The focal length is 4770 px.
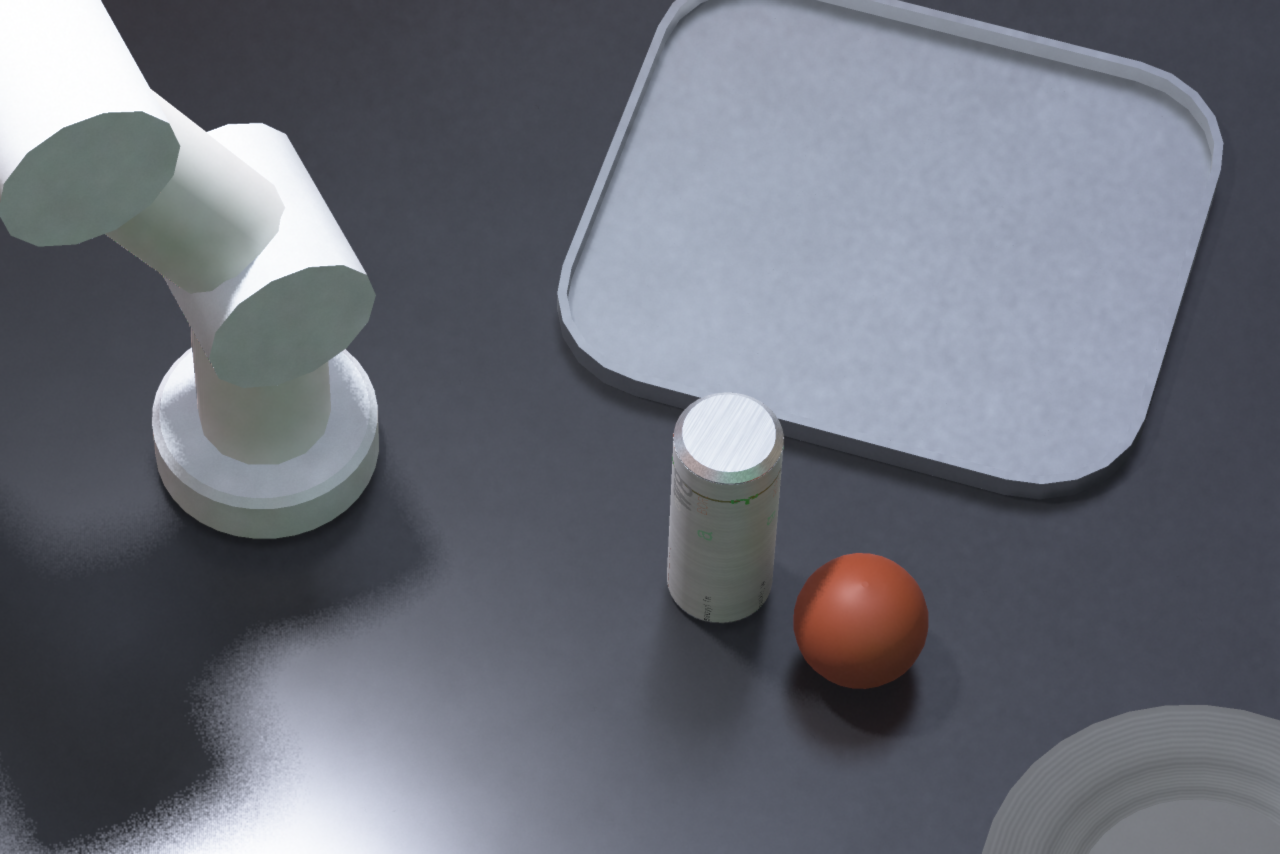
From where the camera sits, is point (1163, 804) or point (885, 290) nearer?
point (1163, 804)

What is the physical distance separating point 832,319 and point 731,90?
16.0 centimetres

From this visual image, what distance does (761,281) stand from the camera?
2.50 metres

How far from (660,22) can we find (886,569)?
0.40m

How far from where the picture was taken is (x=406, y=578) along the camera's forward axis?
2.40 meters

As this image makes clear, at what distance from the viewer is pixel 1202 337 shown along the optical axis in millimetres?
2493

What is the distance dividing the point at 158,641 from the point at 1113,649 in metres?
0.48

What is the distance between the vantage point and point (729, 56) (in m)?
2.59

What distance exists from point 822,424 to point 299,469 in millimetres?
269

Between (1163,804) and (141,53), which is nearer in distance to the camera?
(1163,804)

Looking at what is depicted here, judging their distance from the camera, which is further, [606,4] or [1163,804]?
[606,4]

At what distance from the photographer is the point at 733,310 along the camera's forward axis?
2493 mm

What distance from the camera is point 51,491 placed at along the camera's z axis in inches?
95.40

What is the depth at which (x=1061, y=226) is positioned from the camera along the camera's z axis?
2.53 m

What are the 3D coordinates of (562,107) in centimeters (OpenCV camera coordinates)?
(-4.2, -17.2, 257.0)

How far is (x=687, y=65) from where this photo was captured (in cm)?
258.4

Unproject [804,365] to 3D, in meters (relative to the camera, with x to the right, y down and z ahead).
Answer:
(0.085, -0.032, 2.474)
